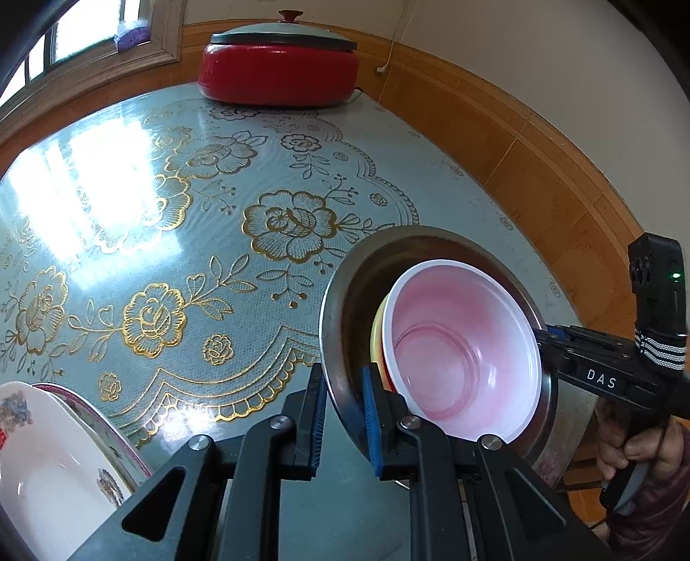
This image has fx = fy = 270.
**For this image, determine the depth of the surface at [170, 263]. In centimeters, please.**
17.9 centimeters.

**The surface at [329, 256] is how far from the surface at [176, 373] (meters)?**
0.150 meters.

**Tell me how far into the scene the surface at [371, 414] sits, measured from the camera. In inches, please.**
3.4 inches.

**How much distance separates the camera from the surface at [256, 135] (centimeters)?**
30.0 centimeters.

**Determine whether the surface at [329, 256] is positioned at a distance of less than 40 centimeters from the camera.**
Yes.

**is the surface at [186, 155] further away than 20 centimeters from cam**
Yes.

